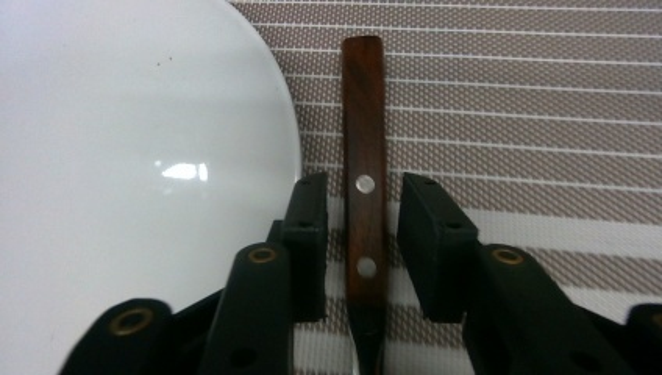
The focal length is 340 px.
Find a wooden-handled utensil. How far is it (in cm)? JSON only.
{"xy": [364, 157], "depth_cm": 9.9}
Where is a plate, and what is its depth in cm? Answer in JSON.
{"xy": [117, 157], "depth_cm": 12.8}
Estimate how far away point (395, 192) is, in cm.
10.9
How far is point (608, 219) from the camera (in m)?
0.113
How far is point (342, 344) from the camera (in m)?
0.108
